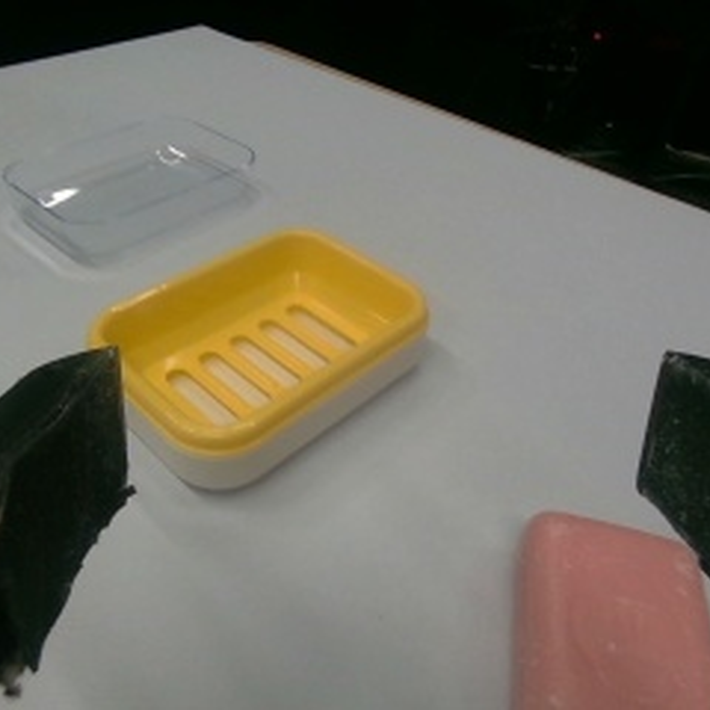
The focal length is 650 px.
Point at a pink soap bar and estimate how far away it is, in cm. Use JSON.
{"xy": [613, 619], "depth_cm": 18.3}
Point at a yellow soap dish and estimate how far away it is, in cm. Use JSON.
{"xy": [279, 332], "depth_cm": 29.9}
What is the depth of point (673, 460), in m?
0.088
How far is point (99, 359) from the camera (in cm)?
8.1
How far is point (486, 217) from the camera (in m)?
0.411
